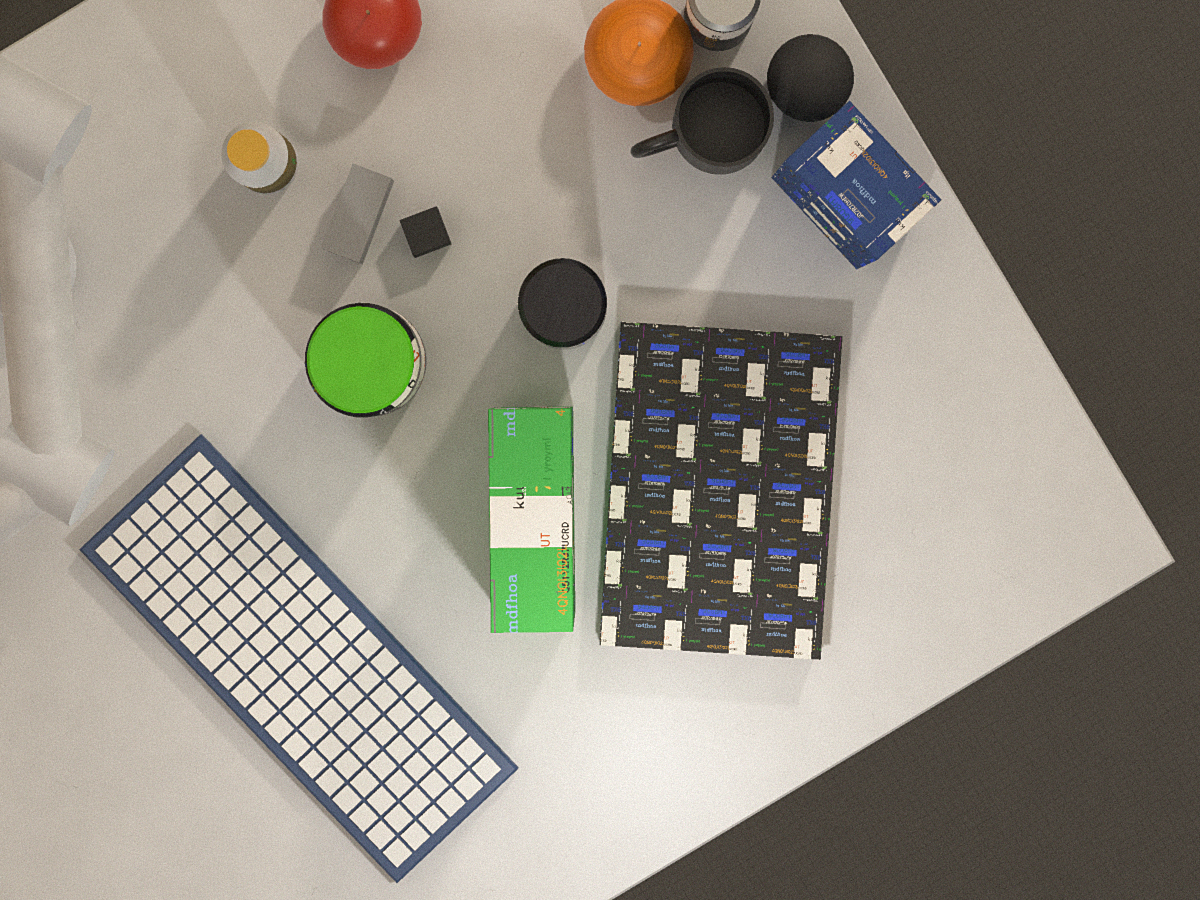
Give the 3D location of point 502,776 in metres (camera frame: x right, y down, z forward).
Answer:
(-0.076, 0.253, 2.262)

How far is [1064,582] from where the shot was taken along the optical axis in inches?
89.46

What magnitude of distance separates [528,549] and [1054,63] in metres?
1.078

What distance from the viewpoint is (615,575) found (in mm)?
2245

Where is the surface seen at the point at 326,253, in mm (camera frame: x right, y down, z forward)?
(-213, -153, 2267)

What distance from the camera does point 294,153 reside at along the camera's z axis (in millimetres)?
2240

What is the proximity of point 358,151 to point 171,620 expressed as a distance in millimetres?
391

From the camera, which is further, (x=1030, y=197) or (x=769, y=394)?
(x=1030, y=197)

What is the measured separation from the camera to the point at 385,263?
7.438 ft

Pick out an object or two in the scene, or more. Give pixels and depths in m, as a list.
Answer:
- ball (810,78): 2.198 m
- block (425,232): 2.239 m

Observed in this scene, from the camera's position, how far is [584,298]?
214.6 cm

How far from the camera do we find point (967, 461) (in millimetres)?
2270

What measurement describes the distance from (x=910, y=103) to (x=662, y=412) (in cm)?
79.1

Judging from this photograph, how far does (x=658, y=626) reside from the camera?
2.246m

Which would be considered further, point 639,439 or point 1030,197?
point 1030,197

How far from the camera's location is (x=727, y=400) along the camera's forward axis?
7.355 feet

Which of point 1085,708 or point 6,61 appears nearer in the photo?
point 6,61

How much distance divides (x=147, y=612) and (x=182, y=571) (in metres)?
0.042
